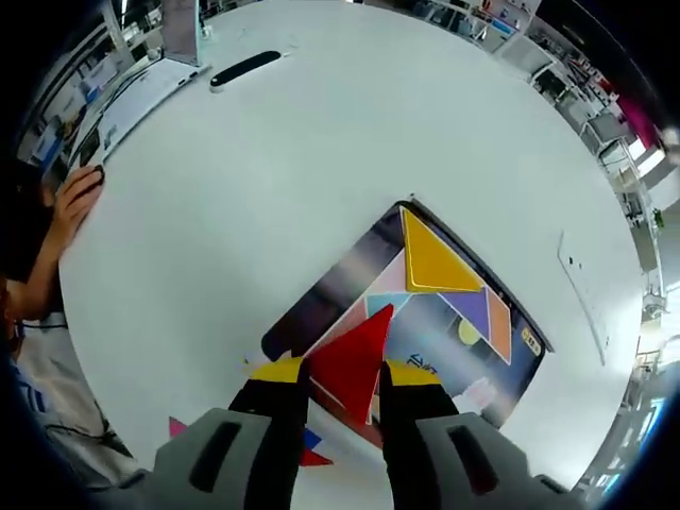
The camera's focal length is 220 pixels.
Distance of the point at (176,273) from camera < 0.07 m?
no

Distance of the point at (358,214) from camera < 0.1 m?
no

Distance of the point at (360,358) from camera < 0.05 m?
no

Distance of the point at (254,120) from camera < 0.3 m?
yes

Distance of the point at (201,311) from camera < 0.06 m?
no

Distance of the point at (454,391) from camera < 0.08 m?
no

